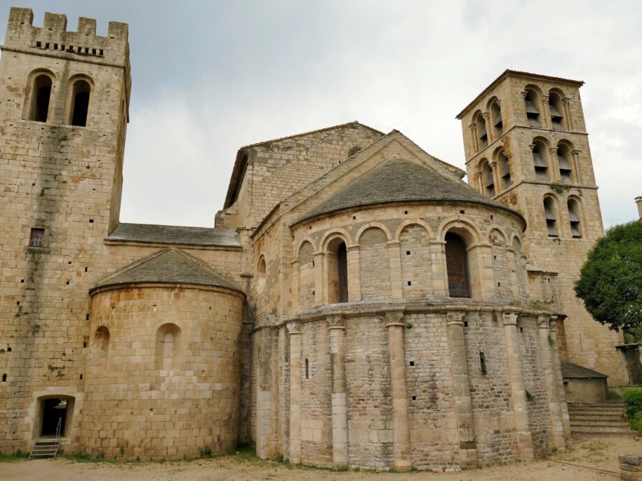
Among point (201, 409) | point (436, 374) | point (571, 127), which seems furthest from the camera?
point (571, 127)

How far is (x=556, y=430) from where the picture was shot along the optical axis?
14951mm

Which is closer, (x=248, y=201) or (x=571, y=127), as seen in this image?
(x=248, y=201)

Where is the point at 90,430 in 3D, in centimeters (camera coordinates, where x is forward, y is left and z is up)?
(1588, 796, -657)

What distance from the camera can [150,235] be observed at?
2054 cm

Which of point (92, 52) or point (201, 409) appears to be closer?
point (201, 409)

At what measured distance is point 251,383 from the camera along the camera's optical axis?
1838cm

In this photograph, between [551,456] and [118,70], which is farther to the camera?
[118,70]

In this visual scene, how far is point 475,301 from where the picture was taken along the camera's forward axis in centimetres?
1448

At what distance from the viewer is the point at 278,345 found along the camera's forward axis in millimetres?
16447

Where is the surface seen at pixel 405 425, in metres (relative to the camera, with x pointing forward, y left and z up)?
(13.01, -2.33, -5.12)

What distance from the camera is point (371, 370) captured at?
45.1 feet

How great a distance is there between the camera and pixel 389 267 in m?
14.6

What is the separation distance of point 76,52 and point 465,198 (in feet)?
62.1

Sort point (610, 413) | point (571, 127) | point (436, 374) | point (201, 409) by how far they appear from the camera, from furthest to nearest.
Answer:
point (571, 127)
point (610, 413)
point (201, 409)
point (436, 374)

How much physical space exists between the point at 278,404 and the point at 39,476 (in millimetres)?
7309

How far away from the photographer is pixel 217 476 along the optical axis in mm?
13122

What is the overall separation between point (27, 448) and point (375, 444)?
41.8 ft

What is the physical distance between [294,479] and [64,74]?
19.9 m

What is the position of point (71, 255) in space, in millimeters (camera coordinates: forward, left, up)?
(18878, 10223, -621)

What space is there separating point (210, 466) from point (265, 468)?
1.83 m

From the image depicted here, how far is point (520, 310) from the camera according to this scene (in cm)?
1480

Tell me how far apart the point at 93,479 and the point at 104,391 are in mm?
3682
